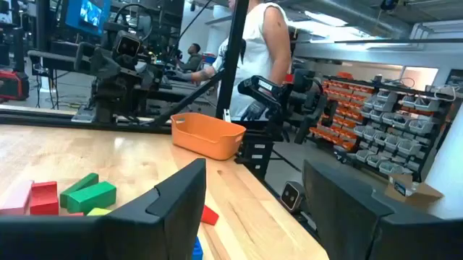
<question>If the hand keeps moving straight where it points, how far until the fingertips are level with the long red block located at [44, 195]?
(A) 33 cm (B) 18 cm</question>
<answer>(B) 18 cm</answer>
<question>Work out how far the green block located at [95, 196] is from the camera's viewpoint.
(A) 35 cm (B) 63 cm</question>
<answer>(A) 35 cm</answer>
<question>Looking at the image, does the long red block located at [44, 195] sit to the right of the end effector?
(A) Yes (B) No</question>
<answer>(B) No</answer>
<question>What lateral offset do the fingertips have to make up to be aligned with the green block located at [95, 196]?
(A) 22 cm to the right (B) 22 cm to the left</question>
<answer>(B) 22 cm to the left</answer>
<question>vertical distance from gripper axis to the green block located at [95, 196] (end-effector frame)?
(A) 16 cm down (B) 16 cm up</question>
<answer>(A) 16 cm down</answer>
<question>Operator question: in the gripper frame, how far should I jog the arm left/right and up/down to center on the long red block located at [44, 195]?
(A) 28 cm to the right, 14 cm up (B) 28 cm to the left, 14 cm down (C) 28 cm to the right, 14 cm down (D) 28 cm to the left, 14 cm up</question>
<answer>(B) 28 cm to the left, 14 cm down</answer>
